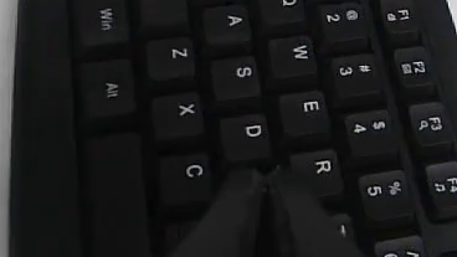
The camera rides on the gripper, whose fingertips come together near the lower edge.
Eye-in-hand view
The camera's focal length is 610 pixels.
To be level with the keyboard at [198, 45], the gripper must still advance 8.6 centimetres.
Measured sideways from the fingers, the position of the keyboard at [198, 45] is 1.9 centimetres to the left.
